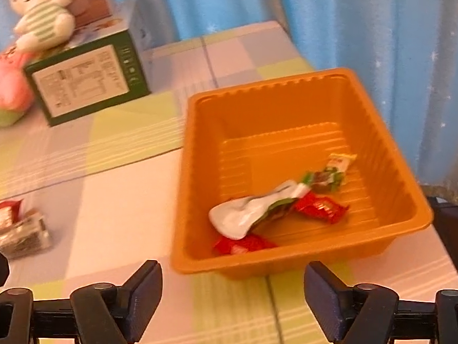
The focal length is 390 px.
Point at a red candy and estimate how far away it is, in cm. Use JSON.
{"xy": [318, 207], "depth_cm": 37.5}
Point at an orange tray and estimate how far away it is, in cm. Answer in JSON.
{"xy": [252, 138], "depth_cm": 51.1}
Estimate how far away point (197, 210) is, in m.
0.370
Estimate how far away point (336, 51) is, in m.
0.950
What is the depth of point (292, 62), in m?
0.655
